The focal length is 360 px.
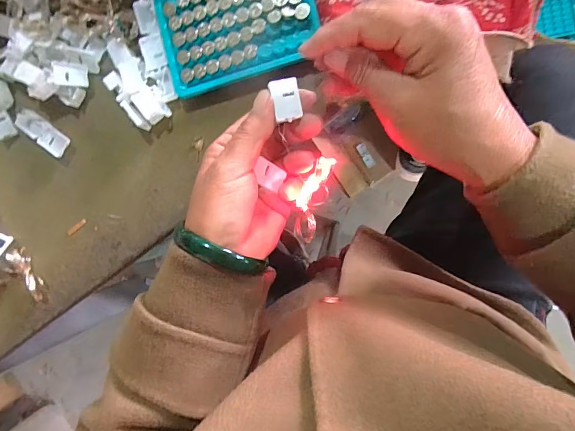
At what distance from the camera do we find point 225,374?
9.87 inches

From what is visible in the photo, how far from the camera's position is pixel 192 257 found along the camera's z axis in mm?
231

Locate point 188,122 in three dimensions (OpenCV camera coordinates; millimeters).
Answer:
(-88, -83, 323)

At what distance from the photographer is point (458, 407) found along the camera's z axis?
6.37 inches

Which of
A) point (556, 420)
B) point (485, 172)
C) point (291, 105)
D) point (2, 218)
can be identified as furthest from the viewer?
point (2, 218)

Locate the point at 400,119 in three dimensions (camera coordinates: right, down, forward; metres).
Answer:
(0.062, -0.053, 0.199)

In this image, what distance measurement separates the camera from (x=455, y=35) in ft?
0.573

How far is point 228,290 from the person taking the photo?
0.245 m

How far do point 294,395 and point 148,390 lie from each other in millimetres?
99

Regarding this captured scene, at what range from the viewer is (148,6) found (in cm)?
30.7

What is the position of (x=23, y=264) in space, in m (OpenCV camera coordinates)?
(-0.250, 0.046, 0.343)

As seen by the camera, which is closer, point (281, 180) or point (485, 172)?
point (485, 172)

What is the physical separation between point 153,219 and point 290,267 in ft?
0.687

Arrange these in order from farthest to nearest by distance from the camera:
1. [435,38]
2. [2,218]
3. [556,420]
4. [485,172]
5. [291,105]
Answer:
1. [2,218]
2. [291,105]
3. [485,172]
4. [435,38]
5. [556,420]

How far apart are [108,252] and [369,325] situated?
25.2 centimetres

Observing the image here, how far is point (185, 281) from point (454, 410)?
6.44 inches

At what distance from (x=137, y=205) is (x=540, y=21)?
2.585ft

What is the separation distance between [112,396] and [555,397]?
253 mm

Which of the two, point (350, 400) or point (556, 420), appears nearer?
point (556, 420)

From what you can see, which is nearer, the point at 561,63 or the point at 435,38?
the point at 435,38

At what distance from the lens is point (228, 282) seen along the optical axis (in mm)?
244

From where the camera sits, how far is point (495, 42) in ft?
0.897

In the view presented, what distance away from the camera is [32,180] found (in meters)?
0.350
